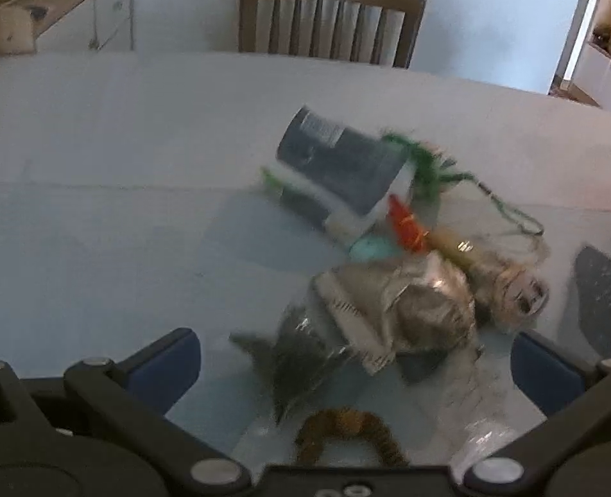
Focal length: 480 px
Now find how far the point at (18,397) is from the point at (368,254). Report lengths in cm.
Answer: 25.4 centimetres.
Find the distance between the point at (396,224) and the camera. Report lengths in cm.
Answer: 31.5 centimetres.
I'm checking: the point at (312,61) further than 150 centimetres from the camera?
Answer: No.
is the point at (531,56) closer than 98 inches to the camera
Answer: Yes.
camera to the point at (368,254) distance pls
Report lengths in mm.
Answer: 311 millimetres.
